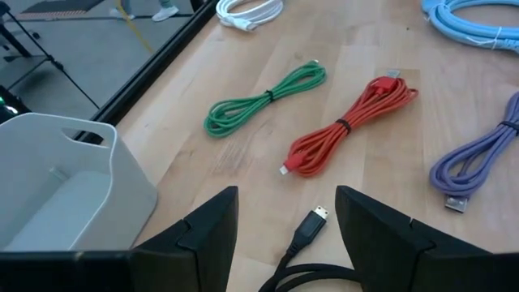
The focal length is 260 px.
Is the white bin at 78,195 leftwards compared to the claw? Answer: Yes
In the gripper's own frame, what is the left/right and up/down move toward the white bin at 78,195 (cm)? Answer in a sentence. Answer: The in-plane displacement from the gripper axis to the white bin at 78,195 amounts to 20.1cm left and 8.2cm down.
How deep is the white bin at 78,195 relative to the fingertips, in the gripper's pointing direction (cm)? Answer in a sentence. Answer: To be level with the white bin at 78,195, the gripper must still advance 14.0cm.
